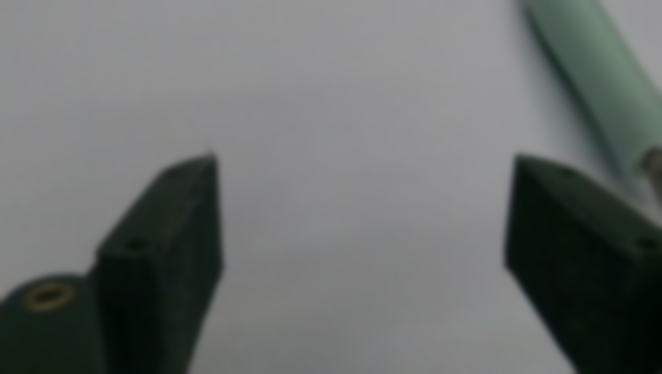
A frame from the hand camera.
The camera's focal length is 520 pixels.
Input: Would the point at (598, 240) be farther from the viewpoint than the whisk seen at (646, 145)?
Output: no
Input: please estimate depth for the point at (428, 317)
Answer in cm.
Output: 15.2
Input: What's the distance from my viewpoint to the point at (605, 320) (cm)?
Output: 7.6
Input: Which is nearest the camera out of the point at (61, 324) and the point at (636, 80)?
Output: point at (61, 324)
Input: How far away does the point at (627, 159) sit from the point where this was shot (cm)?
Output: 17.1
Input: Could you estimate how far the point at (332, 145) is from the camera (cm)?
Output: 18.2
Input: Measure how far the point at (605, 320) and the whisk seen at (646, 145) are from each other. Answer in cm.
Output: 11.3
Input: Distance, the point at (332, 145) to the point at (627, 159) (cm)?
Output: 9.6
